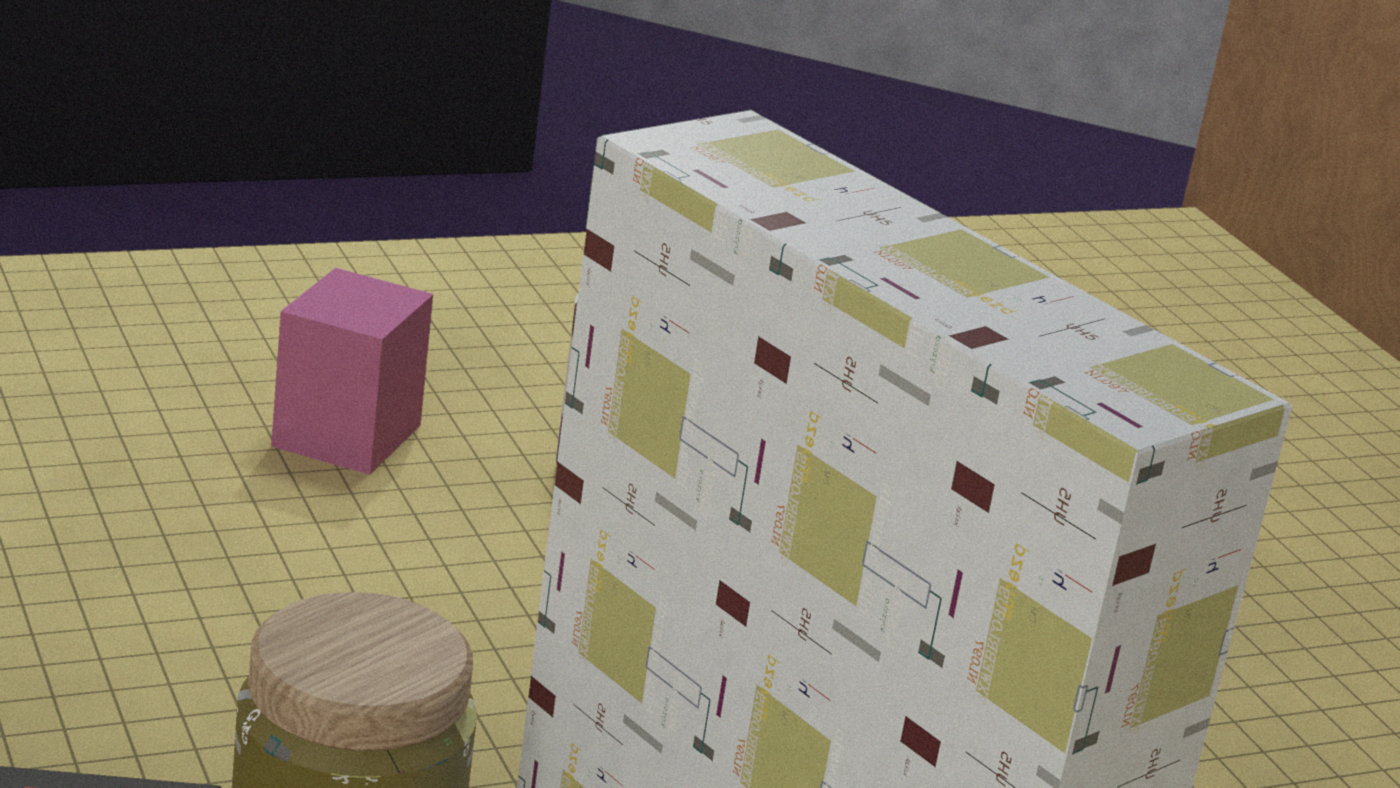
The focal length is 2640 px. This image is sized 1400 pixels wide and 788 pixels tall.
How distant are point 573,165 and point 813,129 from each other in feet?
1.474

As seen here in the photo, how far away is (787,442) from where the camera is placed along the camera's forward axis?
2.139ft

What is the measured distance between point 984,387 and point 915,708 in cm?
8.8

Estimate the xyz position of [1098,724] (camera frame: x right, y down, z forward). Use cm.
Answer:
(9.1, 7.5, 60.1)

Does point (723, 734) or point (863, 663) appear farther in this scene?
point (723, 734)

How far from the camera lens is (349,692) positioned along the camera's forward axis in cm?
71.5

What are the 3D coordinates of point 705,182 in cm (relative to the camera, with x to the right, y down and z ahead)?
(0.1, -5.3, 66.7)

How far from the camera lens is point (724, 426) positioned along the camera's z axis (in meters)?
0.670

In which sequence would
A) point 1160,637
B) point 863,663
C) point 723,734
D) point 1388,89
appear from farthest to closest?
point 1388,89
point 723,734
point 863,663
point 1160,637

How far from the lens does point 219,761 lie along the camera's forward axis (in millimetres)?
893

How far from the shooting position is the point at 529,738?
2.519 feet

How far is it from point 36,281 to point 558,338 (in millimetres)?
239

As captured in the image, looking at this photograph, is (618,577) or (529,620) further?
(529,620)

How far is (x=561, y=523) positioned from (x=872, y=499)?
0.130 metres

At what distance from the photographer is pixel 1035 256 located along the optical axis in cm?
138.7

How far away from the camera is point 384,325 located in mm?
1067

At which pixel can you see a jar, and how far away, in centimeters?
(356, 698), 71.3 centimeters

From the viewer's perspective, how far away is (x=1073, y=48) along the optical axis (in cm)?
421.0
